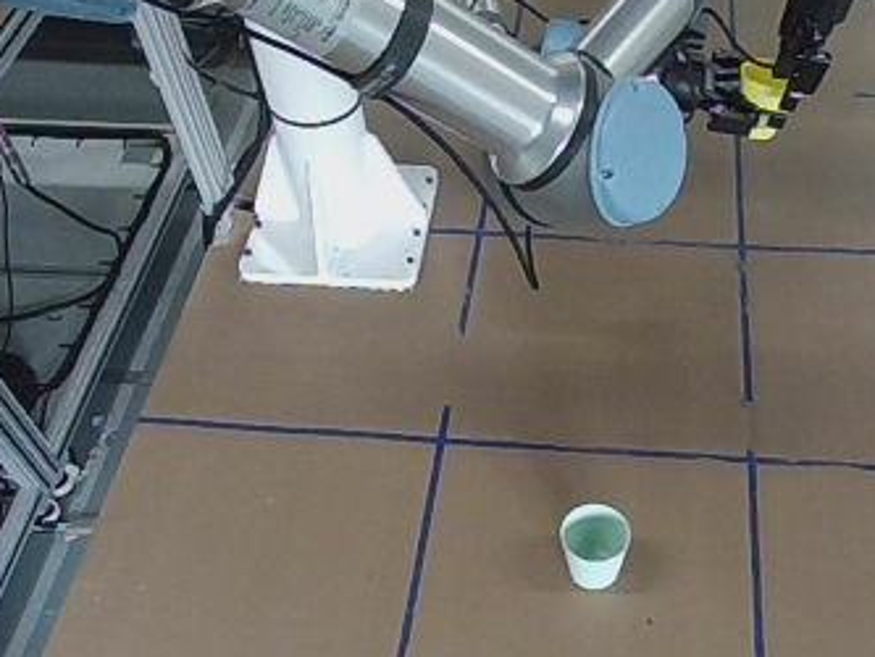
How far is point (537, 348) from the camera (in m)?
1.35
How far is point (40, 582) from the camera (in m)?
2.09
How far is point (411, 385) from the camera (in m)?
1.31
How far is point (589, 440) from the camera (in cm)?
125.6
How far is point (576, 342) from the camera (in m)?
1.35
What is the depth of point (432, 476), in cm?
122.2
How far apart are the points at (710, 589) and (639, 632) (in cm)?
9.9
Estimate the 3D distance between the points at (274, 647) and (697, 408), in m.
0.61
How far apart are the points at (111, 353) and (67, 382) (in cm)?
14.8
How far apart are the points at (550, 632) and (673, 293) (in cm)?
56.6
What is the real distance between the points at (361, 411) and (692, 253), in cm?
55.5
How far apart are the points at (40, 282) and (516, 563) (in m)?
1.90
